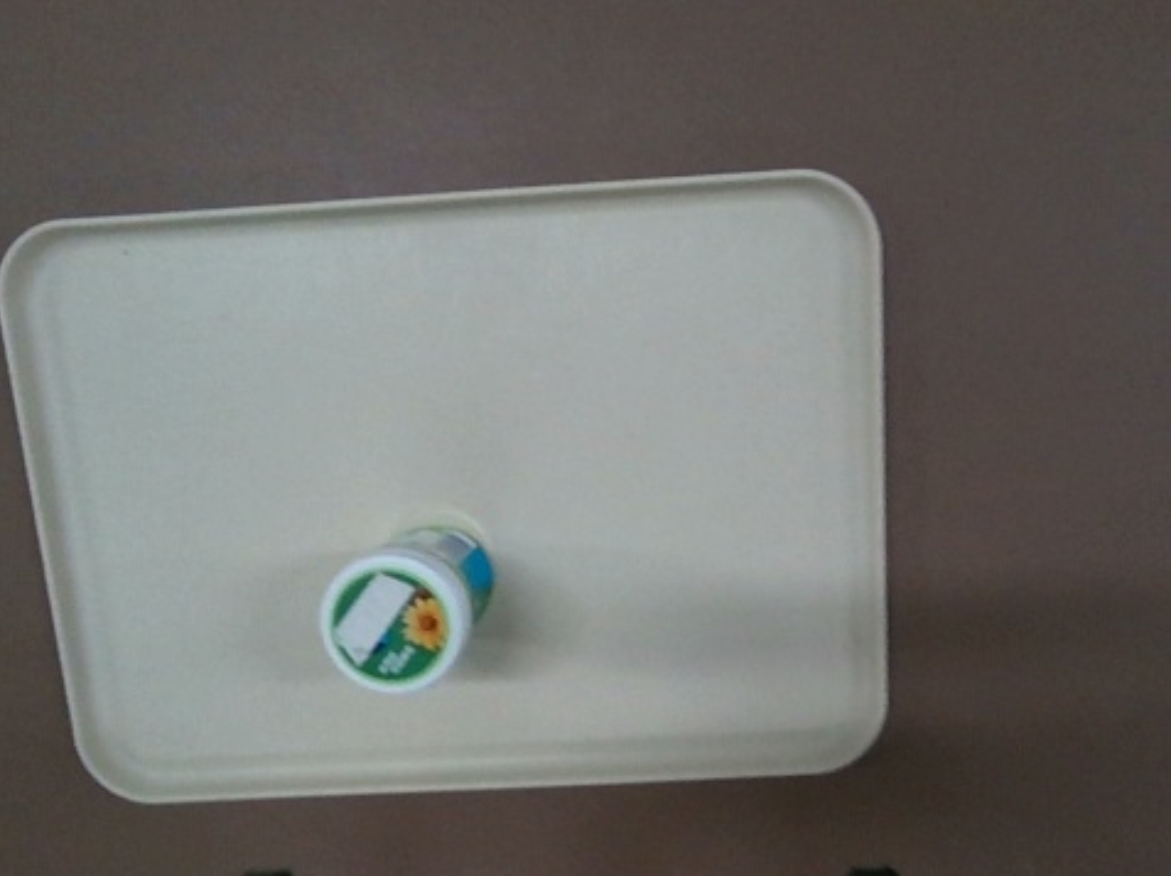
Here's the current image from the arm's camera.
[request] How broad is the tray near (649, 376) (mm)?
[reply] Best guess: 273 mm.
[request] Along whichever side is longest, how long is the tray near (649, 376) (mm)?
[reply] It comes to about 387 mm.
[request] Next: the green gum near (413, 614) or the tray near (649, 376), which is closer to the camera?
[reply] The green gum is nearer the lens.
